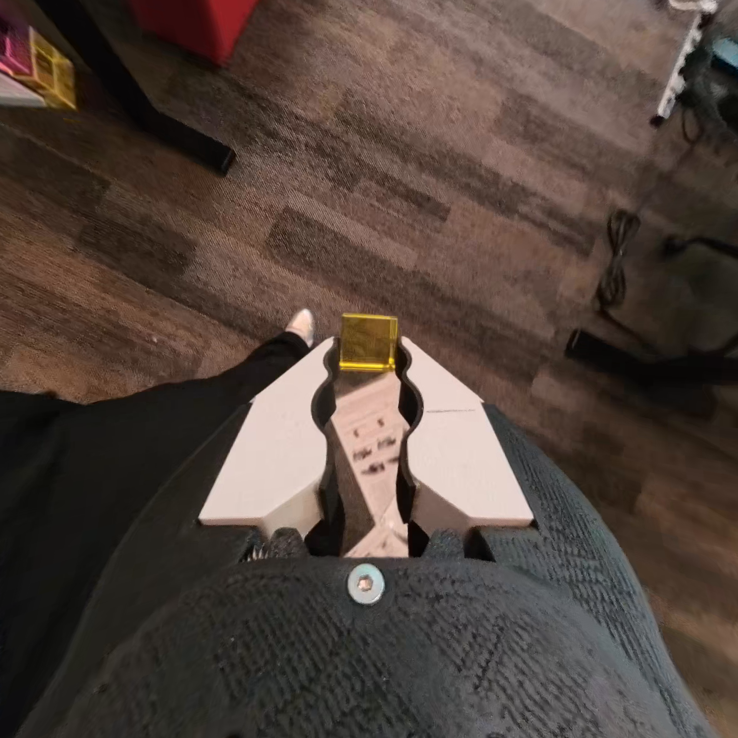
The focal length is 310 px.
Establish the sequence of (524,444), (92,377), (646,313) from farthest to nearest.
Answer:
1. (646,313)
2. (92,377)
3. (524,444)

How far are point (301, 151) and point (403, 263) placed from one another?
0.502 m

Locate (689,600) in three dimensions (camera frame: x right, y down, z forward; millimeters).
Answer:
(1095, 792, 1057)

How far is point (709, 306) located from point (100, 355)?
2.067 metres

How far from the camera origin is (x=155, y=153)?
3.252ft

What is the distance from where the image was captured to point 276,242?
100.9 cm

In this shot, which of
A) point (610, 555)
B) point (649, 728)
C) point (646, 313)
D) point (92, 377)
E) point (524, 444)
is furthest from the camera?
point (646, 313)

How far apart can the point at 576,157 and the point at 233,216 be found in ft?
3.966

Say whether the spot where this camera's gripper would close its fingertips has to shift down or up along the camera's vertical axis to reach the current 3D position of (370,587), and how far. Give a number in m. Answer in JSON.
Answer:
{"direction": "down", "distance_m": 0.050}

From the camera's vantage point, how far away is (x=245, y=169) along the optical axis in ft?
3.315

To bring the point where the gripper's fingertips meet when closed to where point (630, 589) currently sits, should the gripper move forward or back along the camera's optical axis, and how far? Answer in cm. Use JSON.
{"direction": "back", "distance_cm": 10.0}

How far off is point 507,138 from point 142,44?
124.5cm

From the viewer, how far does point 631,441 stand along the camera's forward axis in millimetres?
1069

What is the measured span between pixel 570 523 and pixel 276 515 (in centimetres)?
6.0

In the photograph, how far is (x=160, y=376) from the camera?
0.964m

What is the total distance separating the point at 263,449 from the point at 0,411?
0.823 feet

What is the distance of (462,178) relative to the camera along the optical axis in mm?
1065

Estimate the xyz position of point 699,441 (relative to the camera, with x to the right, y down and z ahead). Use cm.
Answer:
(116.2, 25.3, 108.7)

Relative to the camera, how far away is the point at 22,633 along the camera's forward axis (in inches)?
5.99

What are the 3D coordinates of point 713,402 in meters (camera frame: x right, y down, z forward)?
(1.220, 0.118, 1.097)

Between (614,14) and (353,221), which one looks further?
(614,14)

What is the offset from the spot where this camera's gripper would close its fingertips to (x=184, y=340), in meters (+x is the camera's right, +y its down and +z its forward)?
(-0.581, -0.075, 0.821)

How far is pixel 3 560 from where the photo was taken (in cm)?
15.8

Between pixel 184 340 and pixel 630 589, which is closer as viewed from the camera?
pixel 630 589

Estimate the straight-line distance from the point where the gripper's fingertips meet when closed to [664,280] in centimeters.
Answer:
145.2

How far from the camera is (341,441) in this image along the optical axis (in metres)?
0.996

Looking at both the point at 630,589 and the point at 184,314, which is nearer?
the point at 630,589
